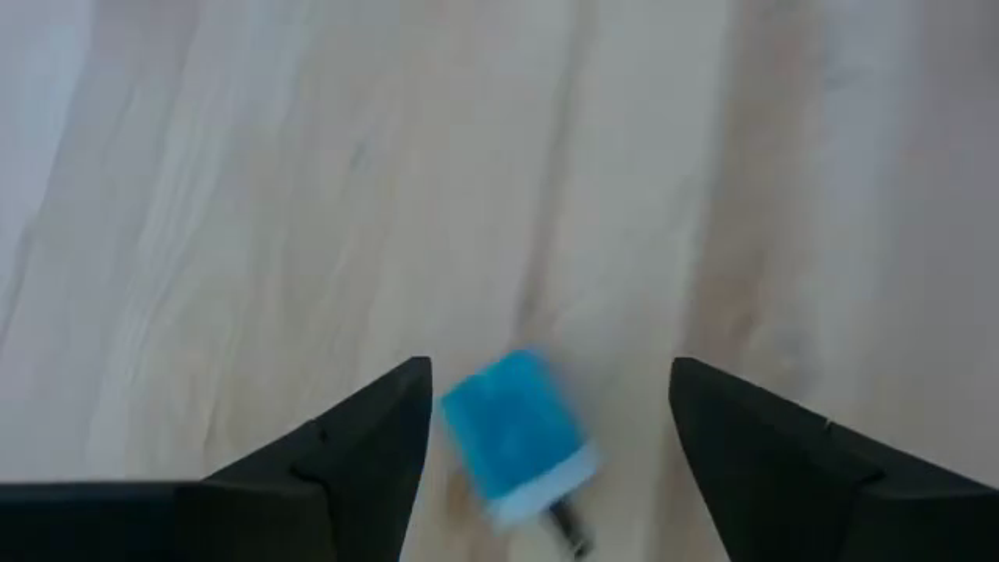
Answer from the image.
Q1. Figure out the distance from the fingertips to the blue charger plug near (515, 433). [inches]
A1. ~0.6 inches

